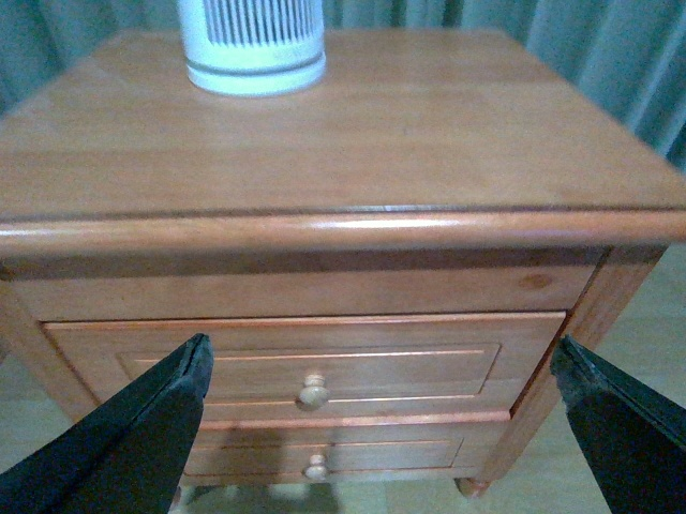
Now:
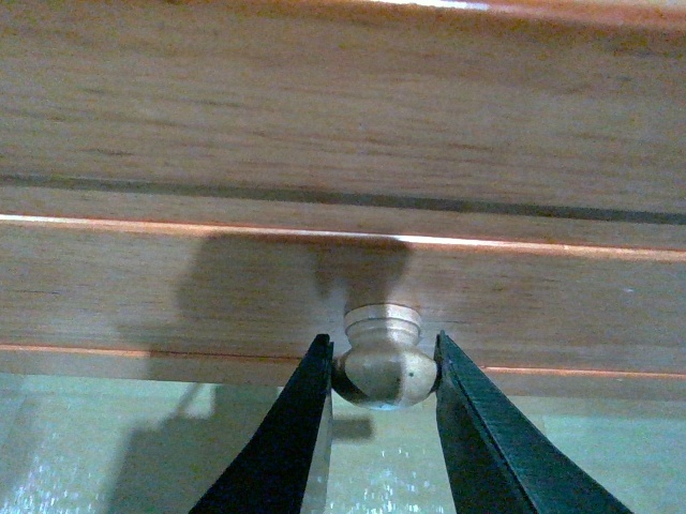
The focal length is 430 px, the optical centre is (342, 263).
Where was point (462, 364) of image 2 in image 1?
on the gripper
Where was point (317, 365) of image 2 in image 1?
on the gripper
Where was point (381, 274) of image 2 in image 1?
out of view
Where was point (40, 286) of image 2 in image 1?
out of view
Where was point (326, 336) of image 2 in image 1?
on the gripper
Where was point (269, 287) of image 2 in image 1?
out of view
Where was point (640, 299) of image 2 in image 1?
out of view
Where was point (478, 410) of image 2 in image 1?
on the gripper
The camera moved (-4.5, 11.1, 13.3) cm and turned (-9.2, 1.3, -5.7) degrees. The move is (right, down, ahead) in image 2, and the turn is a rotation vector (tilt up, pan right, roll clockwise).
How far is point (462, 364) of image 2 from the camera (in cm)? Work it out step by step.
Same point in image 1: it moves with the camera, so can't triangulate
Depth by eye ≈ 8.4 cm
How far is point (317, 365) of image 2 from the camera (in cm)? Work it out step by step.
Same point in image 1: it moves with the camera, so can't triangulate
Depth by eye ≈ 8.2 cm
